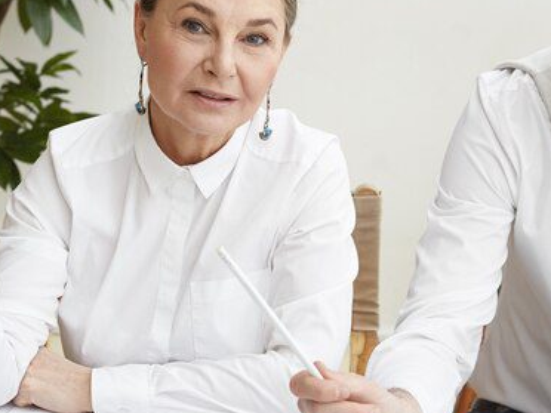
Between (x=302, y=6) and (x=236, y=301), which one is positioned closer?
(x=236, y=301)

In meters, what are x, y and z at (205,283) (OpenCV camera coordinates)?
(-0.10, 0.11, 1.67)

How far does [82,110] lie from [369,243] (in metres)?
2.04

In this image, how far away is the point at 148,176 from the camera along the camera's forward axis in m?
1.71

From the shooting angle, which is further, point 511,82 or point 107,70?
point 107,70

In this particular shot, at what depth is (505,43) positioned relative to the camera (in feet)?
11.8

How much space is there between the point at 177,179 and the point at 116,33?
2.11 m

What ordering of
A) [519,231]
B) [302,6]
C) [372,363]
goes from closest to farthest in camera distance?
[372,363] < [519,231] < [302,6]

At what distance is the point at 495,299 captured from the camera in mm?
1649

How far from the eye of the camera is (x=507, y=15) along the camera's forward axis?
3.56 m

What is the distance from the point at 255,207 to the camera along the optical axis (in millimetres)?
1694

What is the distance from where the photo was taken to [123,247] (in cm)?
170

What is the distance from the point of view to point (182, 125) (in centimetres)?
169

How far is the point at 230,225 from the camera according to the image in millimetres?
1694

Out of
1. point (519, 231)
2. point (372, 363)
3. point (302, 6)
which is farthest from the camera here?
point (302, 6)

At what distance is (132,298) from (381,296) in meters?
2.16

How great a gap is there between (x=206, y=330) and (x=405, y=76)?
212 cm

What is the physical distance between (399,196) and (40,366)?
7.80 ft

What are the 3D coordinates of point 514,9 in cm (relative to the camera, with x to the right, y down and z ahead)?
(72, -59, 355)

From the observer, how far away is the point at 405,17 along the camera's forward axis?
361 centimetres

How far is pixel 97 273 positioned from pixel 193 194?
180 mm

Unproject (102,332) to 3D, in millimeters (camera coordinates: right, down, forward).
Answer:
(-244, 178, 1681)

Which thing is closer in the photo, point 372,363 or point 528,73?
point 372,363
